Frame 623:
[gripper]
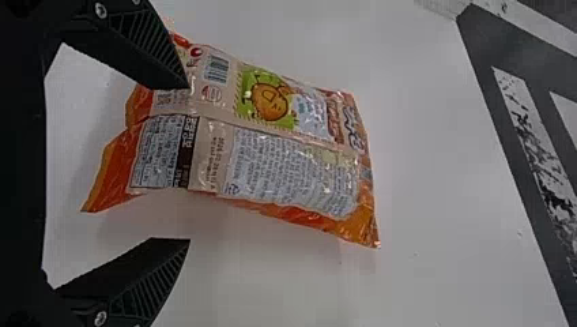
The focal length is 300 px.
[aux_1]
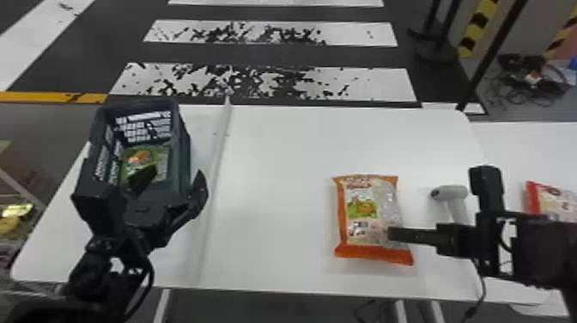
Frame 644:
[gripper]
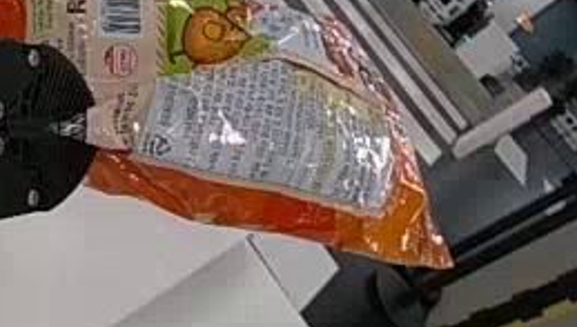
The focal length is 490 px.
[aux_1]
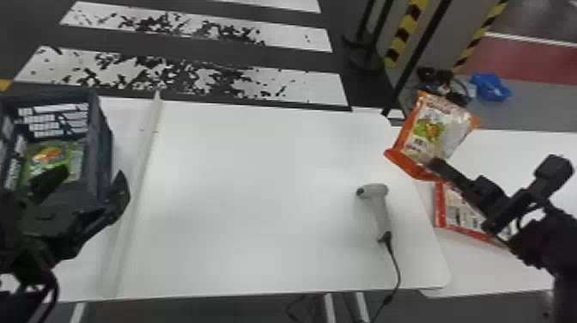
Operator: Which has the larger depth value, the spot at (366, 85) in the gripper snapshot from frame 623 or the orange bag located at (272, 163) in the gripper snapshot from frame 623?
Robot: the spot at (366, 85) in the gripper snapshot from frame 623
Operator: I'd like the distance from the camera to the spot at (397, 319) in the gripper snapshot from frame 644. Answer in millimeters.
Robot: 2136 mm
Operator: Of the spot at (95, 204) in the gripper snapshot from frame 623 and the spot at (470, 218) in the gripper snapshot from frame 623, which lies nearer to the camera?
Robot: the spot at (95, 204) in the gripper snapshot from frame 623
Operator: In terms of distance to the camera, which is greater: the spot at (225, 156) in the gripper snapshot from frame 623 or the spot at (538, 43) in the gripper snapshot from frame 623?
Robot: the spot at (538, 43) in the gripper snapshot from frame 623
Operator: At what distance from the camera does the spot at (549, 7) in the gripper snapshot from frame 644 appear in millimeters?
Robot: 11486 mm
